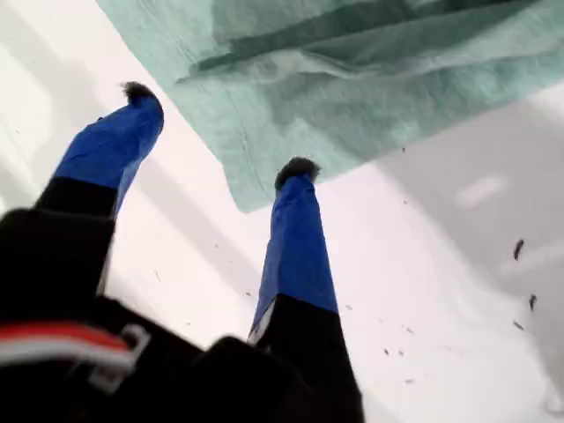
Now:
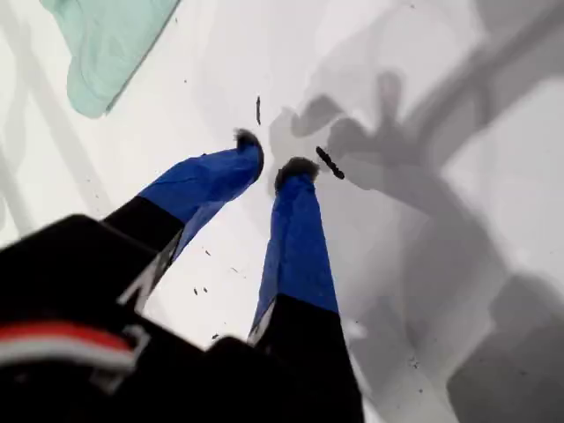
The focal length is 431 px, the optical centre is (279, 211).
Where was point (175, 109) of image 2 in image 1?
[365, 193]
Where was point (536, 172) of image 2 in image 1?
out of view
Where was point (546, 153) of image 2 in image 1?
out of view
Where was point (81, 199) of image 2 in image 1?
[195, 245]
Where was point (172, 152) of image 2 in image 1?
[352, 224]
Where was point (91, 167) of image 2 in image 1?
[216, 222]
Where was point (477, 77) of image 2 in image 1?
out of view
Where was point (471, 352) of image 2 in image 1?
out of view
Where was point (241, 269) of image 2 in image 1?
[433, 315]
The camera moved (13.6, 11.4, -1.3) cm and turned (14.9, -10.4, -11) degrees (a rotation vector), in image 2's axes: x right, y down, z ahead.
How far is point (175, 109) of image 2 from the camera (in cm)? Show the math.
In image 1: (365, 193)
Lens distortion: small
Corrected for the turn = (365, 193) rotated by (-14.9, 10.4, 11) degrees = (445, 335)
Shift in x = 445 - 175 = 270 px
Pixels from centre = 445 - 279 = 166 px
Depth = (focal length * move right - pixels from centre * move ahead) / shift = (431 * 13.6 - 166 * (-1.3)) / 270 = (5861.6 - (-215.8)) / 270 = 6077.4 / 270 = 22.5 cm
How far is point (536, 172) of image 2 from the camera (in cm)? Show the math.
In image 1: out of view, so can't triangulate
Depth by eye ~ 12.6 cm
